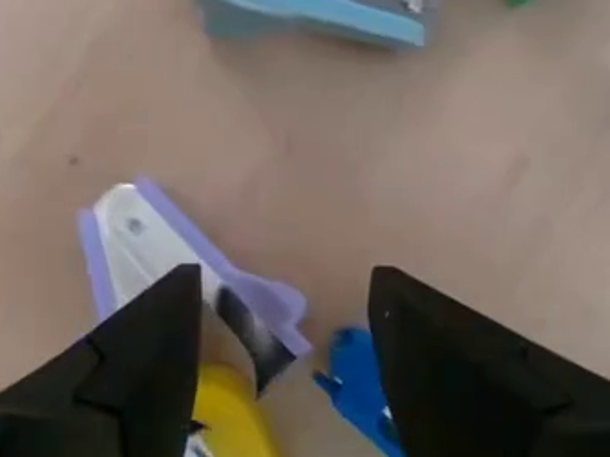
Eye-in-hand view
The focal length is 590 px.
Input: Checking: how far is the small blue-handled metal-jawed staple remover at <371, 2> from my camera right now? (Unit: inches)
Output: 5.0 inches
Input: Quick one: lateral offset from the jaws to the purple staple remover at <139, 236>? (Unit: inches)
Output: Left by 1.3 inches
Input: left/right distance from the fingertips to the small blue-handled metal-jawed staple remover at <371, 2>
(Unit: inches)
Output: Right by 0.7 inches
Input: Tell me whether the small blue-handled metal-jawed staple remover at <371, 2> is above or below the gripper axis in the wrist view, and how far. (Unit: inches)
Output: Up by 1.9 inches
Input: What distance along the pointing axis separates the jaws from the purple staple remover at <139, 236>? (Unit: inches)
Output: 0.9 inches
